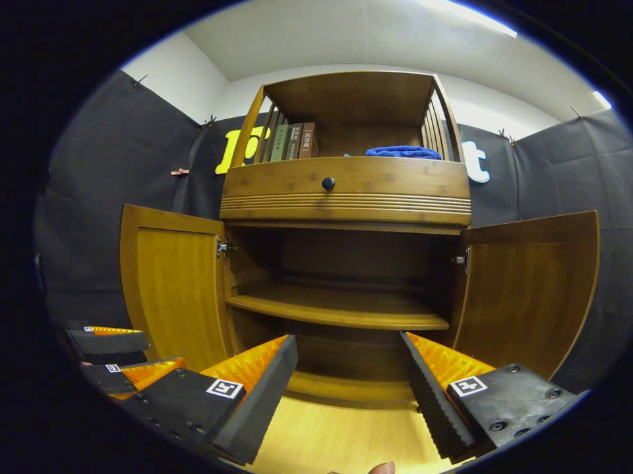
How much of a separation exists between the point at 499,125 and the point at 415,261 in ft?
4.039

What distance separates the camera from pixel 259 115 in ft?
3.173

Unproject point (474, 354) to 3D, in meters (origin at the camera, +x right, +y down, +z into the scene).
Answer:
(0.255, 0.226, 0.227)

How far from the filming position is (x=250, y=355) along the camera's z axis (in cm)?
10.9

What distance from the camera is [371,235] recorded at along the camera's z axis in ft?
2.469

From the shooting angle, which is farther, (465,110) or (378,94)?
(465,110)

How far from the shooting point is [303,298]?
1.836 ft

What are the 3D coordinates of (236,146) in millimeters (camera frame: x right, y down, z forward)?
(-230, -282, 511)

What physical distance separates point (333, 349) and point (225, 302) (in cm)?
50.2

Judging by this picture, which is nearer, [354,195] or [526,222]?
[526,222]

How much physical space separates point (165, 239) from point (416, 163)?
19.77 inches

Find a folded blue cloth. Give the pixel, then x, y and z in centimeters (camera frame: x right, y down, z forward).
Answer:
(402, 152), at (20.3, -23.9, 44.9)

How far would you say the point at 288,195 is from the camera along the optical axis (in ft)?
1.379

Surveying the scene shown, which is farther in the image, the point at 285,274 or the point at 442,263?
the point at 285,274

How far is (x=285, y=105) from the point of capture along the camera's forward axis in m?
0.662

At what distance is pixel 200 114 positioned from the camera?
0.988 meters

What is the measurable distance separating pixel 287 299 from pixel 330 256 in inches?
11.49

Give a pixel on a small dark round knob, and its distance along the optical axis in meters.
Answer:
(328, 184), 0.382 meters

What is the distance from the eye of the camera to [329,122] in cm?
77.9
